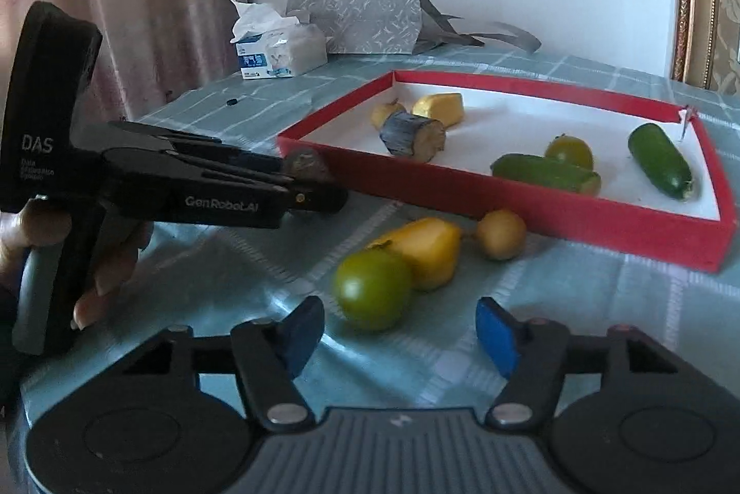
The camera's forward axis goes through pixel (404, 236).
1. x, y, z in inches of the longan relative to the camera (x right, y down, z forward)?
2.0, 0.5, 7.4
